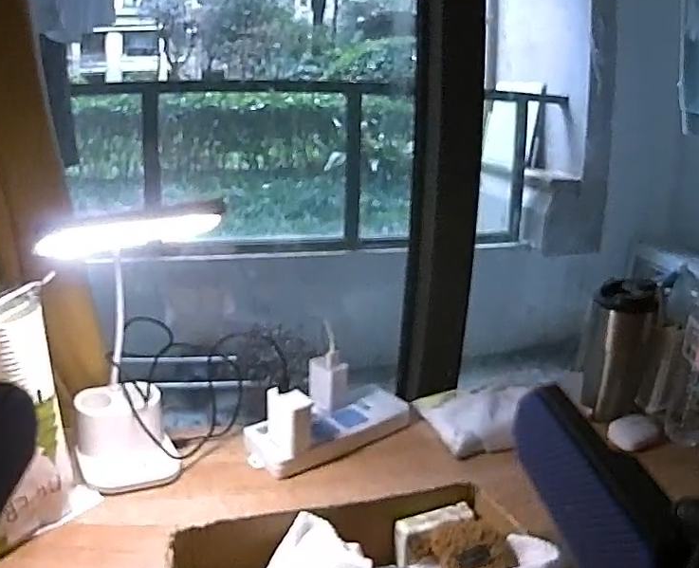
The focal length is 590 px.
Q1. Has the point at (587, 539) got more than 200 millimeters of space between it and the camera?
A1. Nope

Q2. Give me the depth of the point at (88, 400). A rough figure will do.
A2. 548 millimeters

Q3. What's the camera's distance to the point at (451, 285)? A rough figure will do.
A3. 772 millimeters

Q4. Quick one: the point at (621, 320) nearer the lens than the point at (590, 510)?
A4. Nope

Q5. Seen from the camera, which is farther off, the point at (688, 130) or the point at (30, 147)?
A5. The point at (688, 130)

